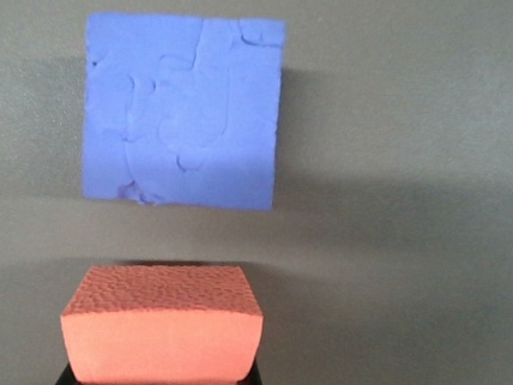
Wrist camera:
How broad is the purple-blue cube near (183, 108) in m? Leave out the unit.
=> 0.061
If I'm looking through this camera, how far away is the orange block near (162, 340) in m? Leave out the unit.
=> 0.140
Tell me how far into the scene the purple-blue cube near (183, 108) sits, measured from the camera. Measure in m. Leave out the unit.
=> 0.146
